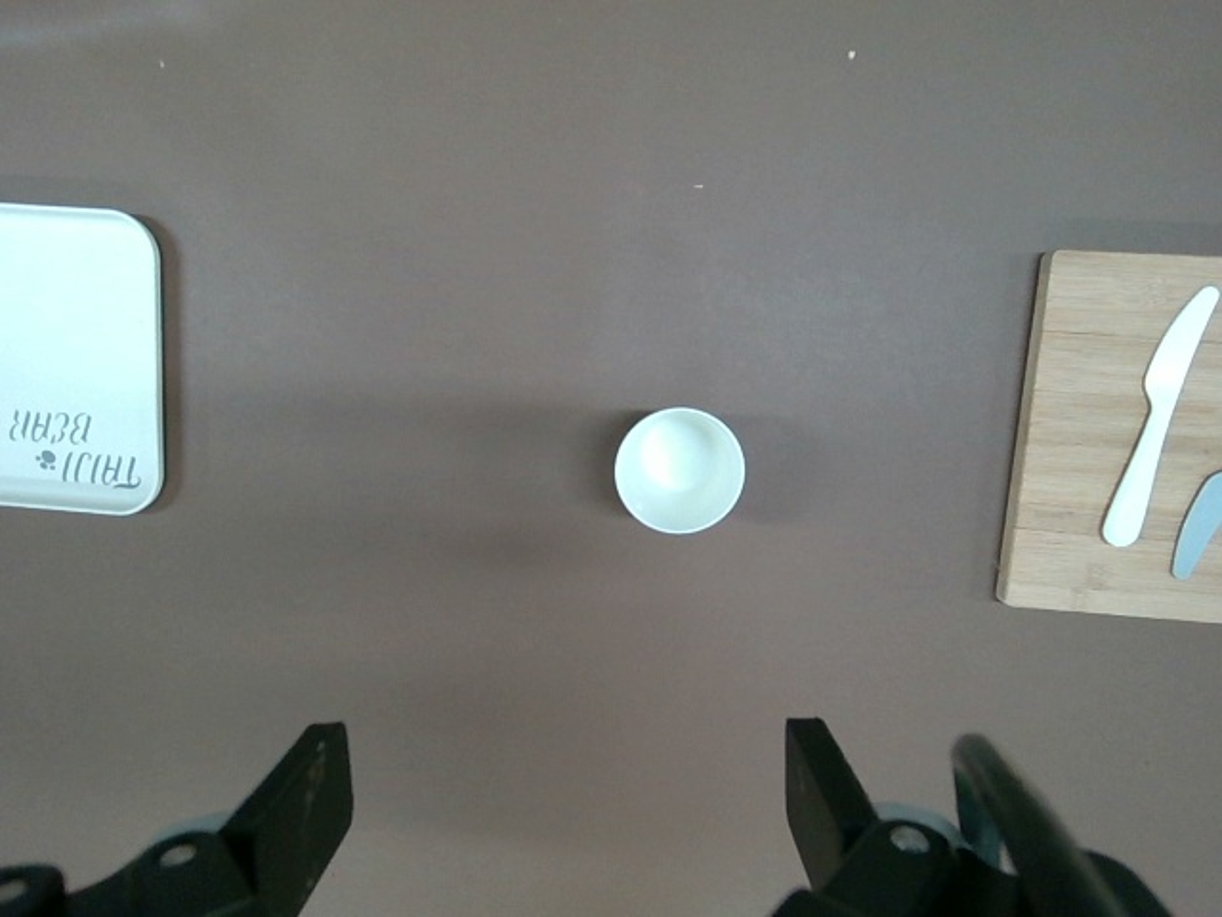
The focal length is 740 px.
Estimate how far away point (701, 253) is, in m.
0.498
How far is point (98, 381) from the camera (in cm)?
54.0
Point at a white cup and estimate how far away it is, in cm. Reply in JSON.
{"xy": [680, 469], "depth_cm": 51.6}
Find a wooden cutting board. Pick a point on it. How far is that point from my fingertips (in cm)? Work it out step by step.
Where the fingertips would meet: at (566, 730), depth ~ 16.4 cm
Wooden cutting board: at (1104, 306), depth ~ 46.8 cm
Ahead = object depth - fingertip depth = 46.8 - 16.4 = 30.4 cm
Right of the fingertips ~ 32.4 cm
Down from the fingertips ~ -15.9 cm
Total distance = sqrt(ahead**2 + right**2 + down**2) = sqrt(30.4**2 + 32.4**2 + (-15.9)**2) = 47.2 cm
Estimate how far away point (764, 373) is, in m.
0.506
